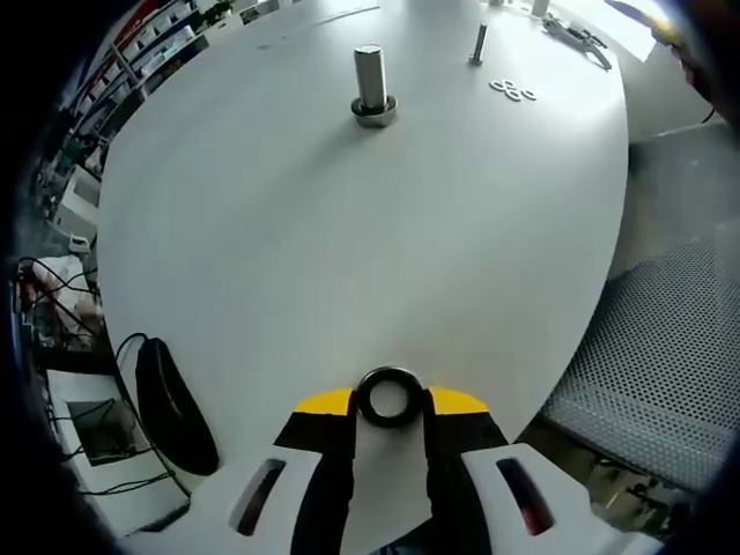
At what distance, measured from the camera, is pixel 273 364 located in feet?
0.423

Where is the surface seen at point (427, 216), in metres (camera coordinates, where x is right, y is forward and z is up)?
(0.025, 0.148, 0.040)

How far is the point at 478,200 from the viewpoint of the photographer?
0.150 meters

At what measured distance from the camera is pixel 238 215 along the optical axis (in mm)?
154

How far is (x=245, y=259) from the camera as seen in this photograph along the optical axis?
14.5cm

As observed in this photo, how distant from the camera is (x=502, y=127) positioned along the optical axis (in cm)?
16.8

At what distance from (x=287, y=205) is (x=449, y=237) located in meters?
0.110

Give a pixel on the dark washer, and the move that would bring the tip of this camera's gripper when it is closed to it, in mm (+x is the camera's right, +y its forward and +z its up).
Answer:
(389, 396), offset (3, 0, -13)

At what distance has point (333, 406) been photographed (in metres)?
0.088

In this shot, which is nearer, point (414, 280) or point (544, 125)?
point (414, 280)

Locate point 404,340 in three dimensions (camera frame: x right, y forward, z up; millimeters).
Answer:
(9, 131, -32)

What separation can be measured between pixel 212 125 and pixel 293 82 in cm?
11.0

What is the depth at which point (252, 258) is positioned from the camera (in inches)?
5.72

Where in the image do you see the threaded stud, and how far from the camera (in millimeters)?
(370,83), 130 millimeters

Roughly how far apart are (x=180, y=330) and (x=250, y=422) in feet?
0.294

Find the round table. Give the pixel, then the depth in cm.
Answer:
(347, 254), 14.3 cm

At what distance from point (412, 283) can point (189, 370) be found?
17.5 cm

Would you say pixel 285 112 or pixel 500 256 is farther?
pixel 285 112

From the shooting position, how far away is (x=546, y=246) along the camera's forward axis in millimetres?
141

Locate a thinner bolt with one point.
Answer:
[478, 44]
